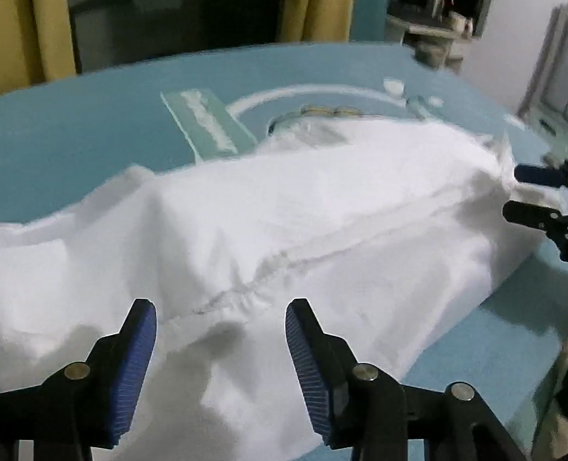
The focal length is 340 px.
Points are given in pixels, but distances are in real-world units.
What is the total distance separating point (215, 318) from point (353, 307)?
0.074 m

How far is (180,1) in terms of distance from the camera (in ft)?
2.943

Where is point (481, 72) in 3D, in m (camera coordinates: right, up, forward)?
(1.128, 0.828, 1.501)

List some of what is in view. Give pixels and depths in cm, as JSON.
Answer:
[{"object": "white garment", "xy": [280, 232], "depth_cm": 19.3}]

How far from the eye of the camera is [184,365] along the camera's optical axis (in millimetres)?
146

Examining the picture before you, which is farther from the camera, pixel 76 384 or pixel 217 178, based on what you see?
pixel 217 178

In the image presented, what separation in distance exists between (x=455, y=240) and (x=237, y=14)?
1.063 meters

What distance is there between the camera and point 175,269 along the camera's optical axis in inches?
6.59

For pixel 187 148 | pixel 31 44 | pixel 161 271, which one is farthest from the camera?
pixel 31 44

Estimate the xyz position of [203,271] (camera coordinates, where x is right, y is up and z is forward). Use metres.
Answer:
(-0.040, -0.020, 0.165)

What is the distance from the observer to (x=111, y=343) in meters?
0.085

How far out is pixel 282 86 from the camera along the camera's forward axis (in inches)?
15.44

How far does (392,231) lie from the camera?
21.5 cm

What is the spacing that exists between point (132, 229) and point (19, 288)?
3.10 inches

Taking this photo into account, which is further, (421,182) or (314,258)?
(421,182)

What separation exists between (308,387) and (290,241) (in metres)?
0.109

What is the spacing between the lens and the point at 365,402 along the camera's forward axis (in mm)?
72

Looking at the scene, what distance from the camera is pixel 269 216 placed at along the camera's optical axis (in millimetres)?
197
